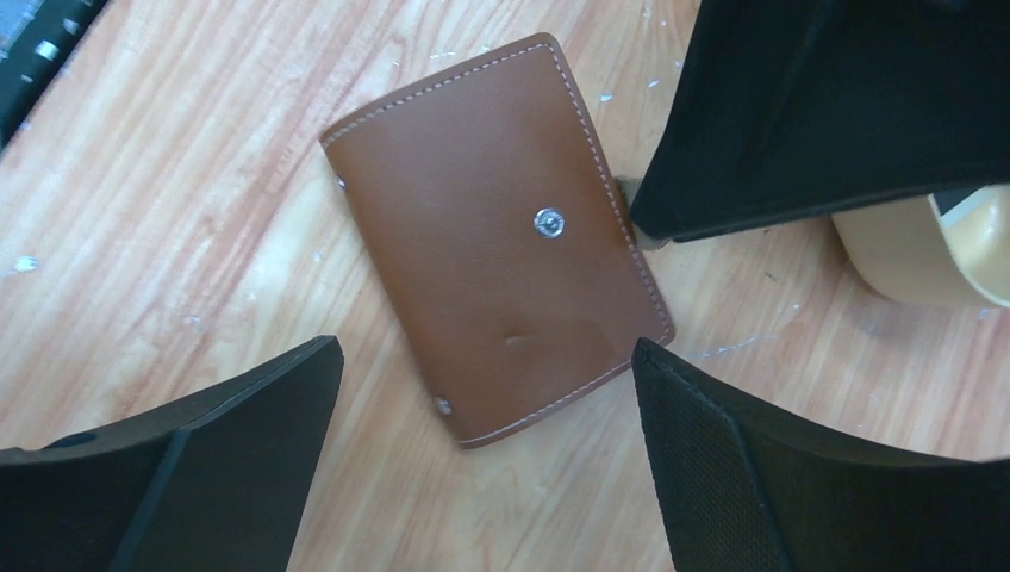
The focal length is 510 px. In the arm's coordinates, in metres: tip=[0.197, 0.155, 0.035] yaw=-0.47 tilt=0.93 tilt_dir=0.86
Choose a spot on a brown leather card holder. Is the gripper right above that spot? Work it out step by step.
Brown leather card holder: at (468, 161)
Where the gripper would land: (473, 347)
Error right in the image: about -0.003 m
Error up in the image: about 0.056 m
Image right, in the arm's axes = (cos(yaw), sin(yaw)) = (cos(-0.47), sin(-0.47)) = (0.892, -0.453)
Image up, in the arm's axes = (-sin(yaw), cos(yaw)) = (0.453, 0.892)
Move = error right * image right + error up * image up = -0.003 * (0.892, -0.453) + 0.056 * (0.453, 0.892) = (0.023, 0.051) m
New position = tip + move = (0.197, 0.155) + (0.023, 0.051) = (0.220, 0.206) m
Length of the move = sqrt(0.023^2 + 0.051^2) = 0.056 m
Lined up (within 0.02 m)? 0.056 >= 0.02, so no
